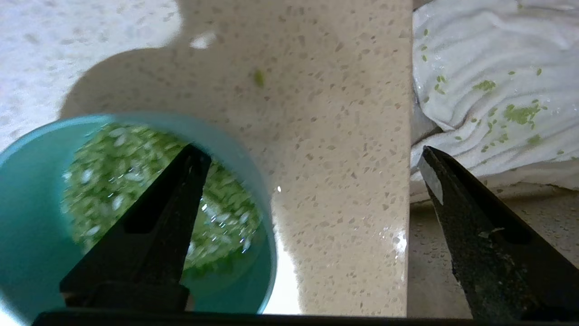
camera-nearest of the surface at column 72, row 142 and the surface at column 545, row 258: the surface at column 545, row 258
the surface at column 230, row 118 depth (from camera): 5 inches
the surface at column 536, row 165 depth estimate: 14 inches
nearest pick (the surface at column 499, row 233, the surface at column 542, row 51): the surface at column 499, row 233
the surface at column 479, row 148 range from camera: 13 inches
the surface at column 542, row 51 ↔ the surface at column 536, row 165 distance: 5 inches
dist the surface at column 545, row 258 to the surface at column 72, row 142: 7 inches
